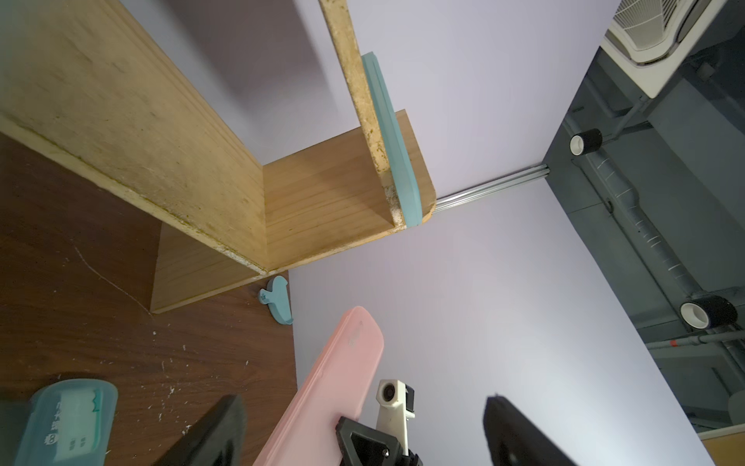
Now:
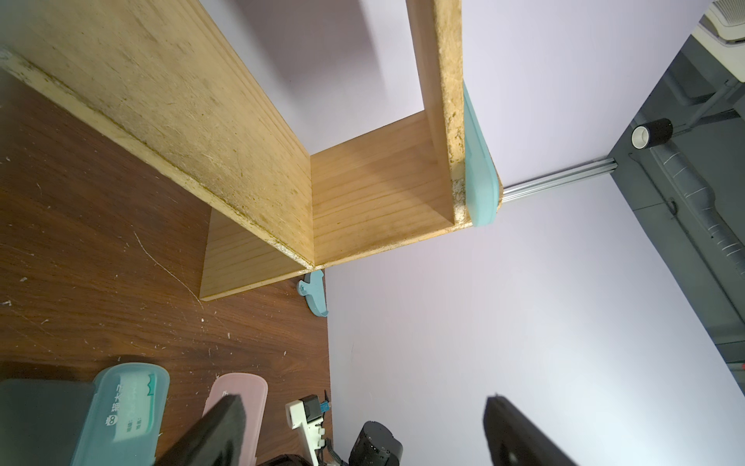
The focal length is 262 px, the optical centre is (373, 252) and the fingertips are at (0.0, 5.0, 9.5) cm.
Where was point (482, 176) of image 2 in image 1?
[404, 182]
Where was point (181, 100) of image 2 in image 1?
[118, 116]
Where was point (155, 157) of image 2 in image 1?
[91, 171]
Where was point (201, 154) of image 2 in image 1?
[142, 167]
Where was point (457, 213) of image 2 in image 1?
[394, 216]
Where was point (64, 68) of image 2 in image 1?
out of view
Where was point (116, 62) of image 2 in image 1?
[48, 83]
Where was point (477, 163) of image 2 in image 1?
[399, 171]
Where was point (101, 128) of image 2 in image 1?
[33, 145]
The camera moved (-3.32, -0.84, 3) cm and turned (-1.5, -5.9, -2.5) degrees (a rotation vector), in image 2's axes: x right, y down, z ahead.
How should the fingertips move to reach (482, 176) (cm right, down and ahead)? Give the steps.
Same point in image 1: (404, 182)
Lens distortion: small
Corrected for the turn = (404, 182) rotated by (1.5, 5.9, 2.5) degrees = (435, 175)
Parallax in x = 435 - 482 = -47 px
Pixels from centre = 435 - 373 = 62 px
Depth = (focal length · move right - pixels from centre · move ahead) / parallax = (262 · (-3.32) - 62 · 3) / (-47) = (-869.84 - 186) / (-47) = -1055.84 / (-47) = 22.5 cm
Right of the camera ≈ 9.5 cm
Down from the camera ≈ -6.2 cm
Offset = (right, down, depth) - fingertips = (9.5, -6.2, 22.5) - (0.0, 5.0, 9.5) = (9.5, -11.2, 13.0) cm
Would closing now pinch that exact spot? no
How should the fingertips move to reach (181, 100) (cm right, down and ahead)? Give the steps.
Same point in image 1: (118, 116)
Lens distortion: small
Corrected for the turn = (118, 116) rotated by (1.5, 5.9, 2.5) degrees = (169, 110)
Parallax in x = 169 - 181 = -12 px
Pixels from centre = 169 - 373 = -204 px
Depth = (focal length · move right - pixels from centre · move ahead) / parallax = (262 · (-3.32) - (-204) · 3) / (-12) = (-869.84 - (-612)) / (-12) = -257.84 / (-12) = 21.5 cm
Right of the camera ≈ -15.8 cm
Down from the camera ≈ -11.7 cm
Offset = (right, down, depth) - fingertips = (-15.8, -11.7, 21.5) - (0.0, 5.0, 9.5) = (-15.8, -16.7, 12.0) cm
Would closing now pinch that exact spot? no
